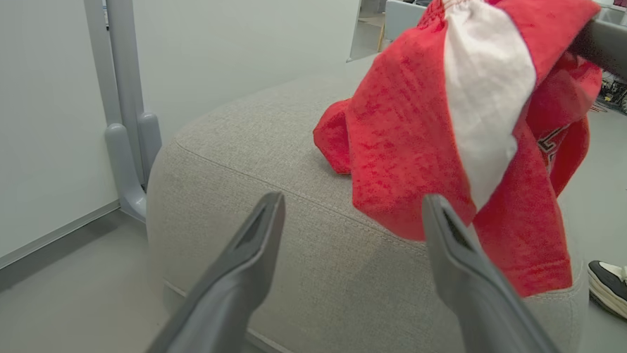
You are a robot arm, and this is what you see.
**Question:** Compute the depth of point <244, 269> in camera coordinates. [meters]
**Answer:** 0.079 meters

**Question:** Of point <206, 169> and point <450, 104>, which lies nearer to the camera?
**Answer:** point <450, 104>

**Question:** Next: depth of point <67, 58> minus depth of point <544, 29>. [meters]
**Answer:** 0.402 meters

